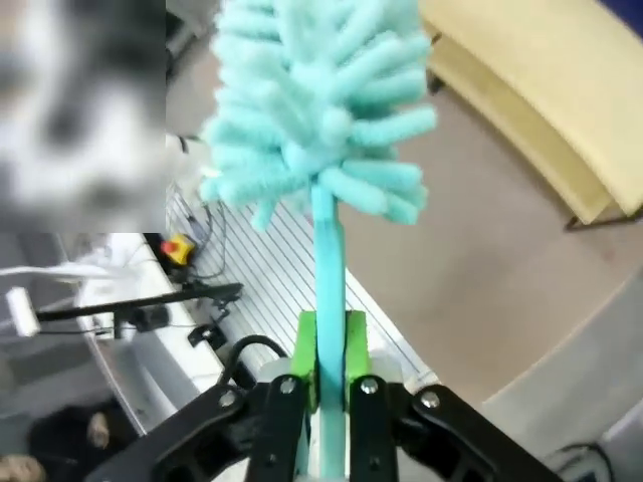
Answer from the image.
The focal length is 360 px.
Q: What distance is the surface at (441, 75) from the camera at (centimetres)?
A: 54.0
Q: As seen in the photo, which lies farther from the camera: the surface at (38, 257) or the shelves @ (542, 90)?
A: surface at (38, 257)
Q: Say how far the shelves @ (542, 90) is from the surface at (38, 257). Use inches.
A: 161.9
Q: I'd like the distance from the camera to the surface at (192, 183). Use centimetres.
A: 104.0
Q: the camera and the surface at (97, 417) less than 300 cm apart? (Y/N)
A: Y
